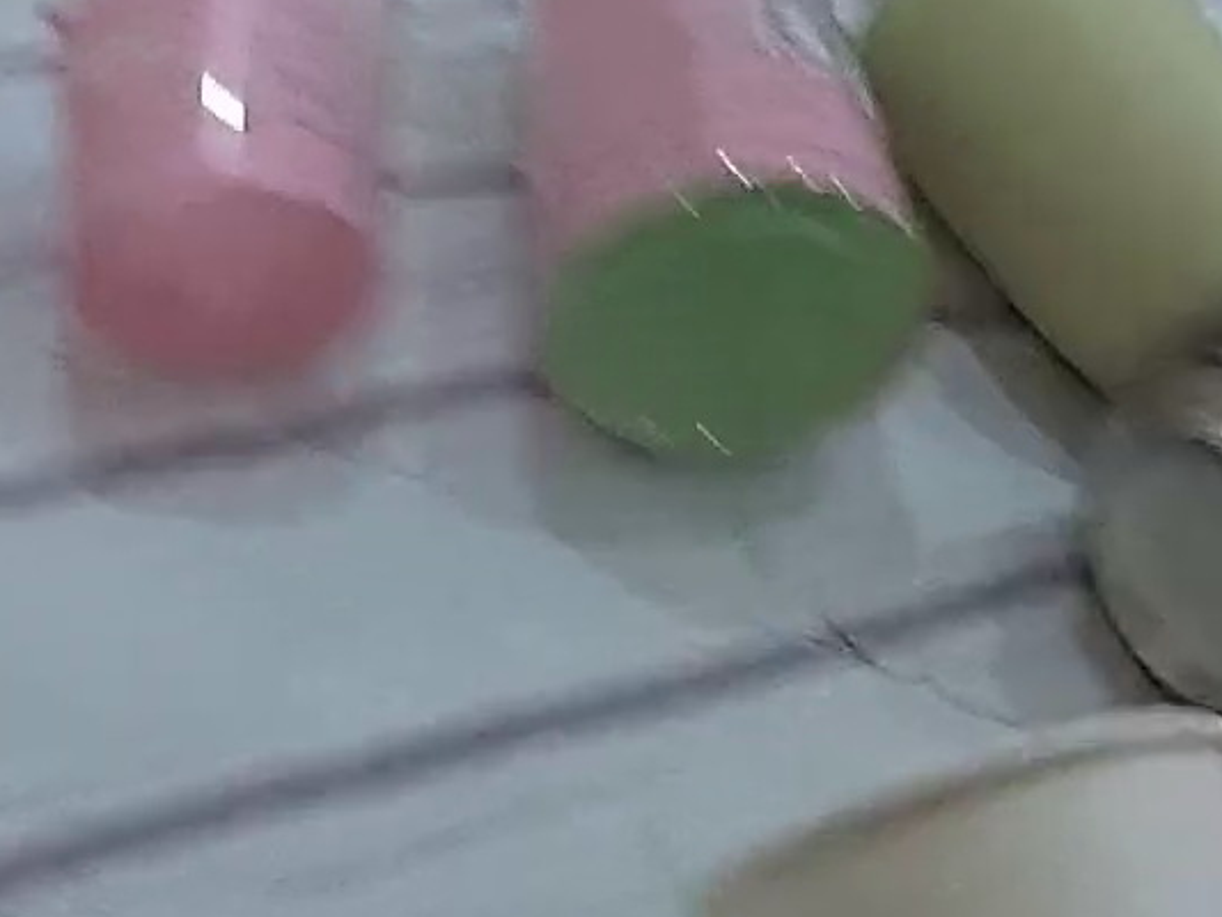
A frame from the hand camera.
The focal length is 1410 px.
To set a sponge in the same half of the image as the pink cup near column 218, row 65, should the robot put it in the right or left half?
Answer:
left
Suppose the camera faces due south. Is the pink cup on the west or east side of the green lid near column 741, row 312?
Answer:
east
